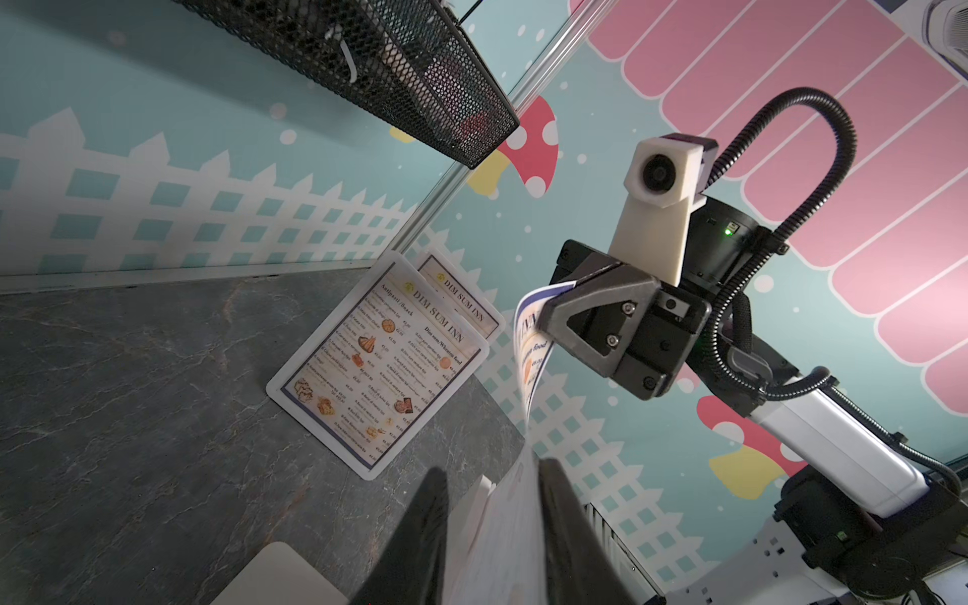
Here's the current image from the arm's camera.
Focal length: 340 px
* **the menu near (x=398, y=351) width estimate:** 8.1 inches
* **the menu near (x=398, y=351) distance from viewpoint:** 16.0 inches
